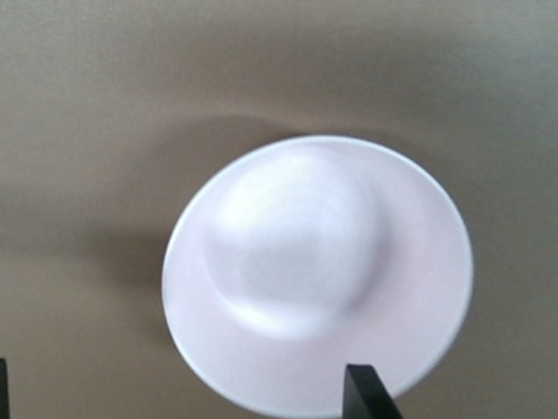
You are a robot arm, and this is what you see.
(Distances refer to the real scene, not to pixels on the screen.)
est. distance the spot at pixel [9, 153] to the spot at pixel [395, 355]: 187 millimetres
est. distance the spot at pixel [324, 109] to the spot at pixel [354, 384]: 135 millimetres
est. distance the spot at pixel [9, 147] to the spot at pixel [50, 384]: 119 millimetres
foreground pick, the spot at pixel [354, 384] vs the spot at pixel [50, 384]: The spot at pixel [354, 384]
